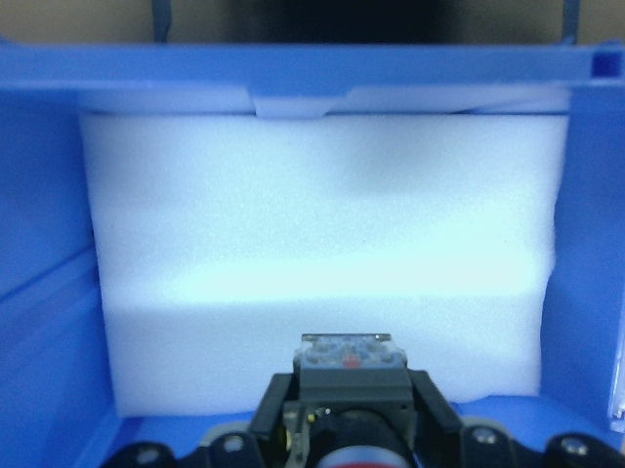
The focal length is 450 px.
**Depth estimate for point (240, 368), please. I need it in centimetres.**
Roughly 26.4 centimetres from the viewpoint.

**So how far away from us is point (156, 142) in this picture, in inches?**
9.3 inches, roughly.

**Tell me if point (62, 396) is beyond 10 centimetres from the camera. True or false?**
true

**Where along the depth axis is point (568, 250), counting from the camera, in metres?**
It's 0.256 metres away.

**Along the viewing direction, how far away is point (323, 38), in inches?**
I'd estimate 10.2 inches.

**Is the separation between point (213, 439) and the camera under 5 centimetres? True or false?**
false

